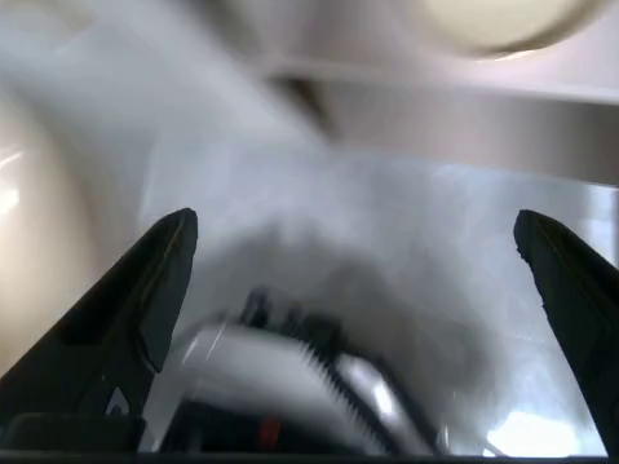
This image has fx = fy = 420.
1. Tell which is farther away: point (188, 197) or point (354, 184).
point (188, 197)
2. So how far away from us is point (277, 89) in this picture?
39.8 centimetres
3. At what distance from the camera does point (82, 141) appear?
71.9 centimetres
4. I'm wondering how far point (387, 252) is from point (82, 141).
54.0 centimetres
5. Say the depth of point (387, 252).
71.5 centimetres
